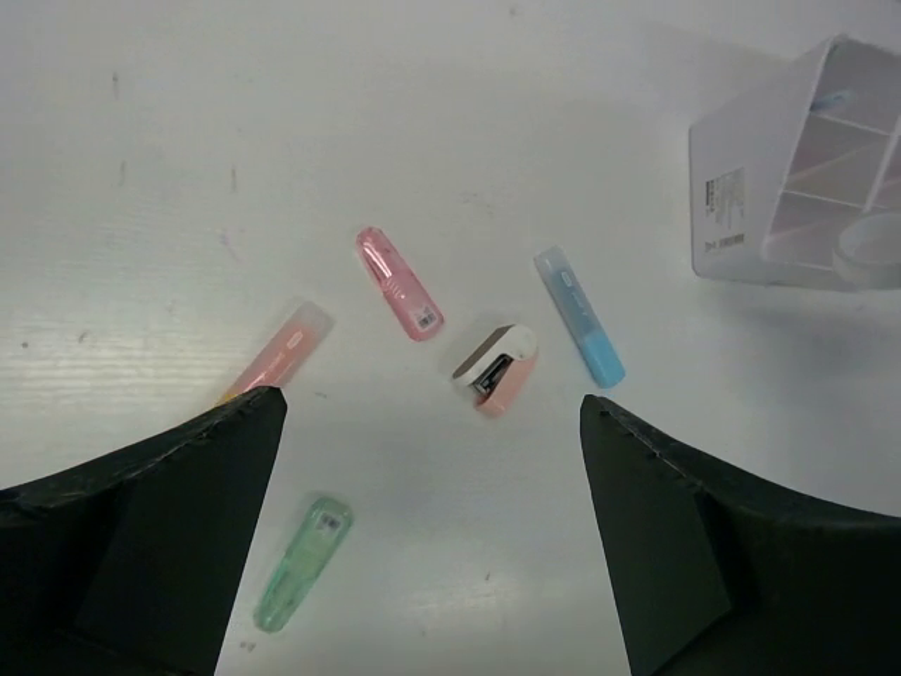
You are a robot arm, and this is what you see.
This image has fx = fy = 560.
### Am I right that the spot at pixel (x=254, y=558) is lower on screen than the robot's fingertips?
Yes.

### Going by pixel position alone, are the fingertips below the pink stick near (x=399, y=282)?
Yes.

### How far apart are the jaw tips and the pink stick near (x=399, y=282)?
The straight-line distance between the gripper tips and the pink stick near (x=399, y=282) is 238 millimeters.

